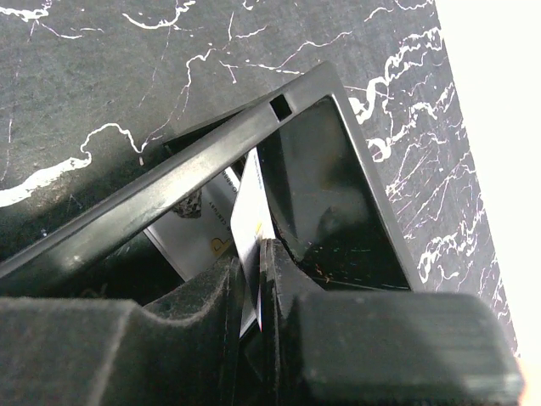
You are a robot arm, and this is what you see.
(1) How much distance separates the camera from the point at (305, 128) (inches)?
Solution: 5.3
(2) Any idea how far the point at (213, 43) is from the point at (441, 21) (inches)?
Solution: 12.4
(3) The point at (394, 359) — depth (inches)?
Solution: 1.2
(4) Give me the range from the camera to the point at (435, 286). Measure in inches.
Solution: 13.1
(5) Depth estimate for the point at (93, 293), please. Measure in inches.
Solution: 5.4
